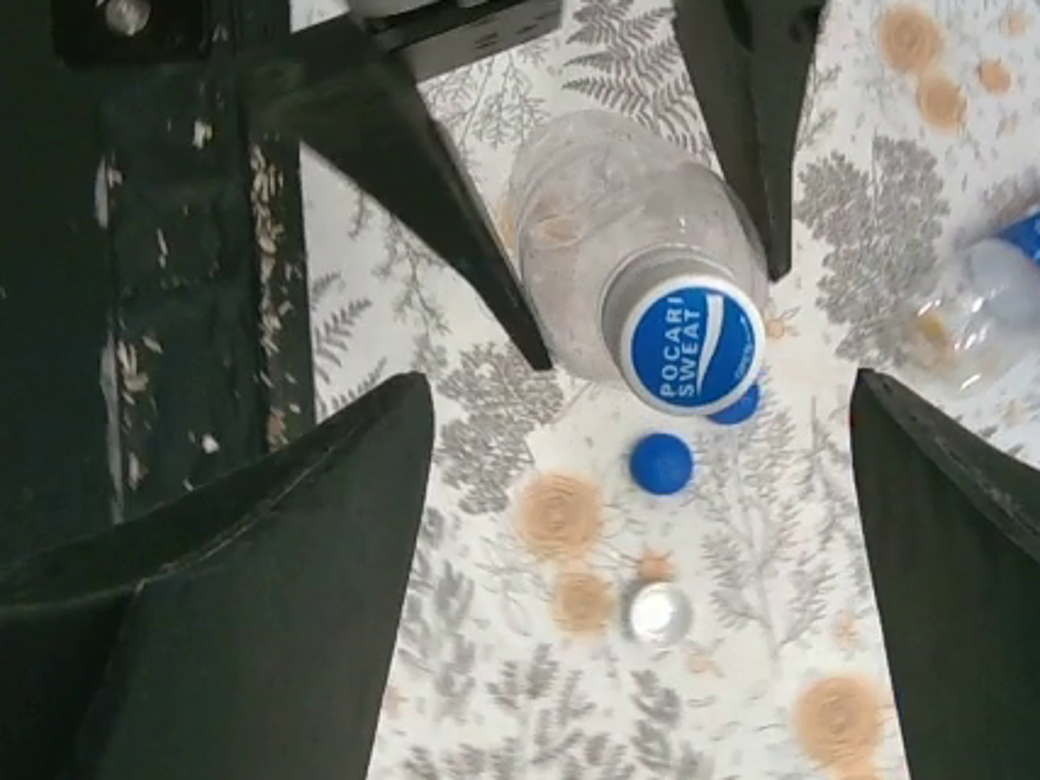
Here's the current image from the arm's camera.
Pushing the bottle at pixel (1026, 276) leftward: does that bring it nearer the image centre?
yes
If a robot wrongly reported which side of the blue cap at pixel (663, 459) the bottle at pixel (1026, 276) is on, what did it report, right or left?
left
Which is safer from a crop that removes the top part of the photo, the blue cap at pixel (663, 459) or the bottle at pixel (1026, 276)?
the blue cap
After applying np.flipud to the image, which would appear higher, the blue cap at pixel (663, 459) or the bottle at pixel (1026, 276)?
the blue cap
